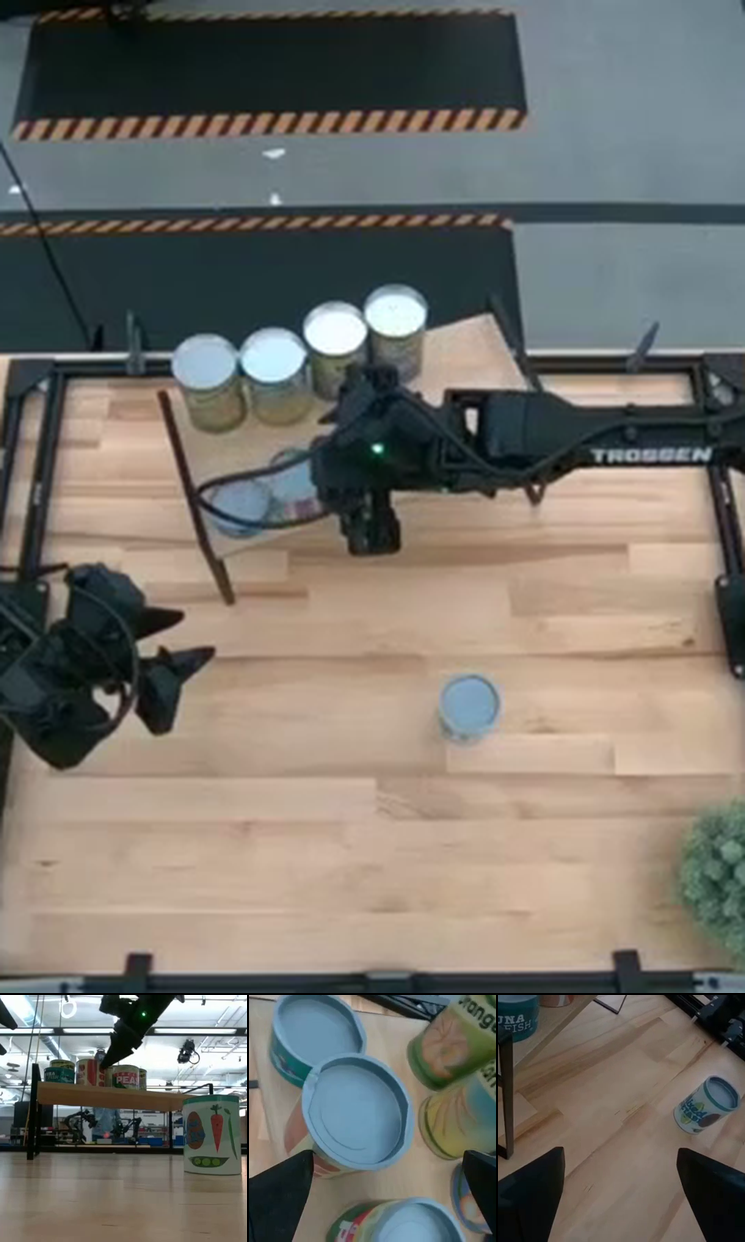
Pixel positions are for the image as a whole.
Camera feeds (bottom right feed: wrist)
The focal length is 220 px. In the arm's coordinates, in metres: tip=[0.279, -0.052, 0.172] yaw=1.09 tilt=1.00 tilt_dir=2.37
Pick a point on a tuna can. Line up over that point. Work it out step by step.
Tuna can: pixel (501, 1016)
Where the gripper would land: (548, 1221)
Offset right in the picture ≈ -0.079 m
Offset up in the picture ≈ 0.093 m
Picture right, in the arm's axes = (cos(yaw), sin(yaw)) = (cos(1.09), sin(1.09)) = (0.462, 0.887)
Picture up, in the arm's axes = (-sin(yaw), cos(yaw)) = (-0.887, 0.462)
Move = offset right × picture right + offset up × picture up = -0.079 × (0.462, 0.887) + 0.093 × (-0.887, 0.462) = (-0.119, -0.027) m
New position = tip + move = (0.279, -0.052) + (-0.119, -0.027) = (0.160, -0.079) m
Length of the move = √((-0.119)² + (-0.027)²) = 0.122 m
Lined up to begin with (within 0.02 m)? 0.122 ≥ 0.02, so no
